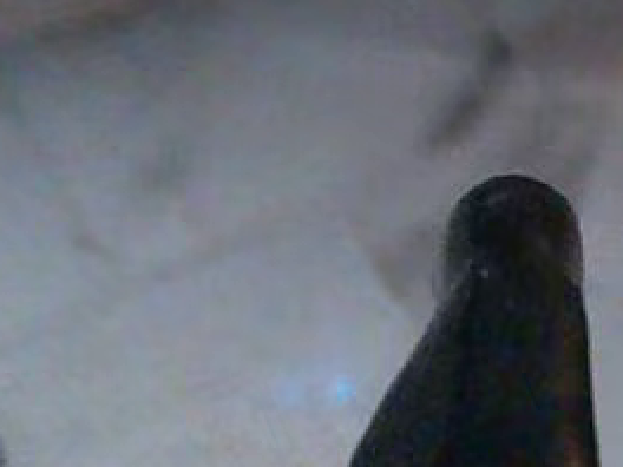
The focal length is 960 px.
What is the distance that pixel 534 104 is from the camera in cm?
65.2

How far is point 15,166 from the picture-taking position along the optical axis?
678 mm

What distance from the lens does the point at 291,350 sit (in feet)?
2.119

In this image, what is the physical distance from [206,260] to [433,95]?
0.623 ft

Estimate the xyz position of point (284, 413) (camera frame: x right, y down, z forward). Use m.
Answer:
(-0.015, 0.117, 0.643)

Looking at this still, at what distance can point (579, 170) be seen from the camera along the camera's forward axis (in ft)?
2.101

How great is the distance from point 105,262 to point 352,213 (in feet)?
0.544

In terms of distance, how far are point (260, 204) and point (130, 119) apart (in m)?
0.106

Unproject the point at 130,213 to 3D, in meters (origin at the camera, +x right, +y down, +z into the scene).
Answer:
(-0.117, -0.014, 0.666)

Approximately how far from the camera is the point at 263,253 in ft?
2.146

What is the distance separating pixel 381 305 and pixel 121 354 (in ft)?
0.563

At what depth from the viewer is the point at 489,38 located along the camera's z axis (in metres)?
0.665

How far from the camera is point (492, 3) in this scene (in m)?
0.672

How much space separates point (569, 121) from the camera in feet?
2.128

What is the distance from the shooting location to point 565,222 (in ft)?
0.285

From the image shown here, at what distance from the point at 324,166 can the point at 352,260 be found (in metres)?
0.068

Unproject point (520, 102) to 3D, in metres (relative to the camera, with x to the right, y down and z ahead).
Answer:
(0.147, -0.092, 0.653)

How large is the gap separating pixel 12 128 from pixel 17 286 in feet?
0.347
